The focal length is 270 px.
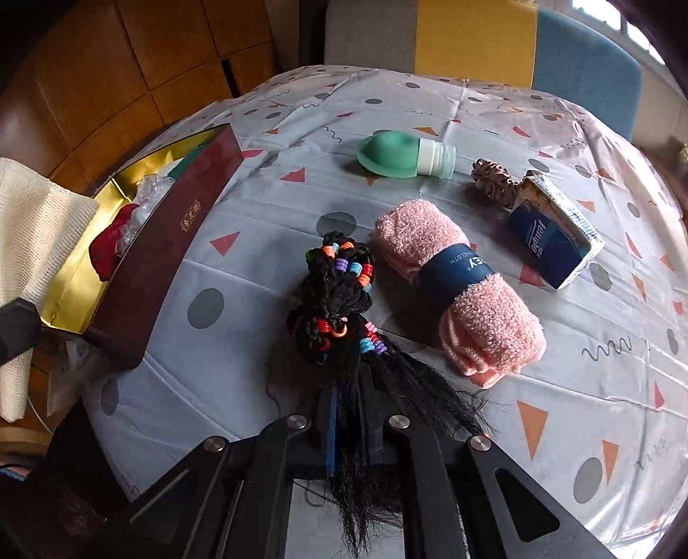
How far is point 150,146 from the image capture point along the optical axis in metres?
0.497

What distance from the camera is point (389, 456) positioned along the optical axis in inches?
2.72

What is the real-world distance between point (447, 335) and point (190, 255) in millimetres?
206

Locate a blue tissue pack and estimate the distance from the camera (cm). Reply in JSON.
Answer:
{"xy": [555, 232], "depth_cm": 13.5}

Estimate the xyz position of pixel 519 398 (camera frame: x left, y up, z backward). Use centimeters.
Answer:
(-10.2, -5.7, -12.0)

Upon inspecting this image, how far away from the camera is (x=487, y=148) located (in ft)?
0.823

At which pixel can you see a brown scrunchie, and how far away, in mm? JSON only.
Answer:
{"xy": [495, 181], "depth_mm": 185}

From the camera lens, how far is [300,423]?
0.257ft

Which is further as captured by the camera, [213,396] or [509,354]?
[213,396]

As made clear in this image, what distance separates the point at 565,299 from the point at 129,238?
0.354 metres

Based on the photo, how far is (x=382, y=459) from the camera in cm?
6.7

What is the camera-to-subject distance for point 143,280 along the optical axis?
153 millimetres

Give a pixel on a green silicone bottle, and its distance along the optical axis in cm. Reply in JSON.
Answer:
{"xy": [400, 157], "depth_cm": 20.2}

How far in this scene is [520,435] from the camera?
10.9 centimetres

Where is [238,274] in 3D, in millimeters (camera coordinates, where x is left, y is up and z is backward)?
(75, 19, -182)

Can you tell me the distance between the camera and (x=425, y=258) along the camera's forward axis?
0.455ft

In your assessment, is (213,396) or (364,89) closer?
(213,396)

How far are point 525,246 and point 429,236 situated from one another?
103mm

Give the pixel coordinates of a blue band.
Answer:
[457,289]

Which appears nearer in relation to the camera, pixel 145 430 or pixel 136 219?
pixel 145 430

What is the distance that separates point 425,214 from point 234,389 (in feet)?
0.505
